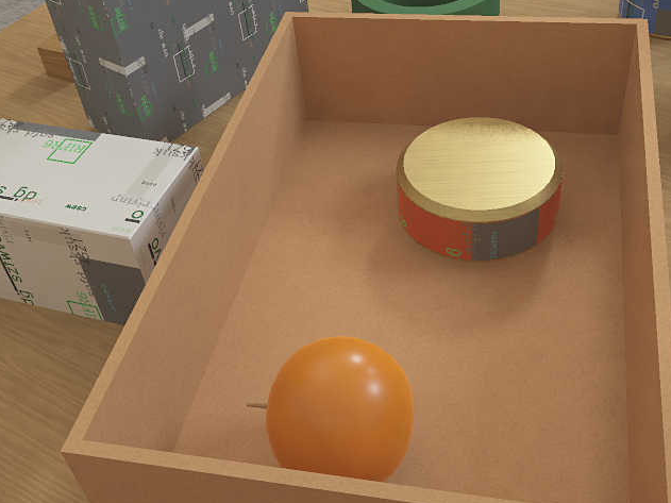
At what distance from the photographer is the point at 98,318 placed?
432mm

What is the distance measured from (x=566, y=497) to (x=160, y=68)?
0.333m

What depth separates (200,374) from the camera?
1.290 feet

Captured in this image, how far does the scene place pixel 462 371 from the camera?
0.385m

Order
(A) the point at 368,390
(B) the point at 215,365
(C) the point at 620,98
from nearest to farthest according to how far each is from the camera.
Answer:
(A) the point at 368,390, (B) the point at 215,365, (C) the point at 620,98

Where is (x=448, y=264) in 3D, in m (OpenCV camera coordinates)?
(0.058, 0.007, 0.435)

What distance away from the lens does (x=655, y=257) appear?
32.5 cm

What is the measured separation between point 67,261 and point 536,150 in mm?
241

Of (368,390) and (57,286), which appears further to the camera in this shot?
(57,286)

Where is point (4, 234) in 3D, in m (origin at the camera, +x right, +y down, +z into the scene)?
(-0.159, -0.008, 0.409)

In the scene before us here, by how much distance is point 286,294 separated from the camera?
0.430 m

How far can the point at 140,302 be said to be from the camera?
33.4 centimetres

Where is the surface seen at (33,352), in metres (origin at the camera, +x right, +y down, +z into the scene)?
(-0.150, 0.050, 0.422)

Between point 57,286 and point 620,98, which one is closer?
point 57,286

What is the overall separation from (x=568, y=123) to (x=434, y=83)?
82 millimetres

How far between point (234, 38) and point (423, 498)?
37.0 cm

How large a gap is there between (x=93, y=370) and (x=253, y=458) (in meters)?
0.100

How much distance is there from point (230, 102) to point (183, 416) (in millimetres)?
257

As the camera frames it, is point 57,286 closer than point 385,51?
Yes

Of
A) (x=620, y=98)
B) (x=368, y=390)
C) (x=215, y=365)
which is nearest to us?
(x=368, y=390)

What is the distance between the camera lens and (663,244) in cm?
33.0

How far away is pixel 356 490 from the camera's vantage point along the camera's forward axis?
26.6 cm

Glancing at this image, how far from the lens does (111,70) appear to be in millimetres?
499
